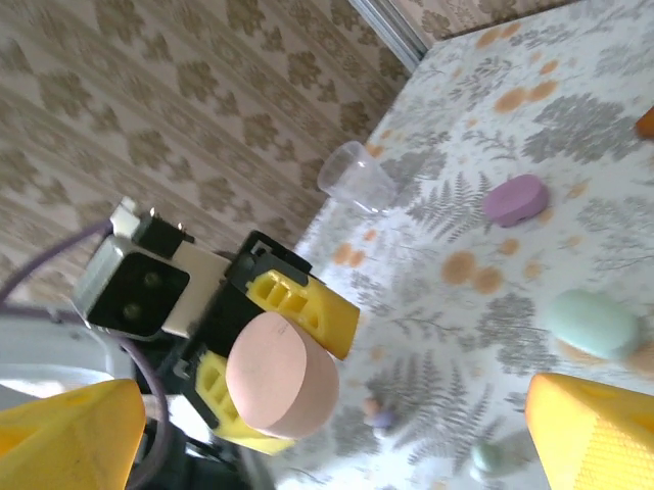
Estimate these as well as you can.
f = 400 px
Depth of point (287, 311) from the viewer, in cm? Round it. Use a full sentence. Point (287, 311) has a depth from the camera of 19 cm.
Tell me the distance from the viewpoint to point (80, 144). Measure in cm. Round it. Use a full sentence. Point (80, 144) is at a depth of 62 cm.
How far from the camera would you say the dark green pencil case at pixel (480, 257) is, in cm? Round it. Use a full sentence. There isn't a dark green pencil case in this view.
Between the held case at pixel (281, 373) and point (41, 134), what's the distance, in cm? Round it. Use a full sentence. The vector from the held case at pixel (281, 373) to point (41, 134) has a length of 64 cm.
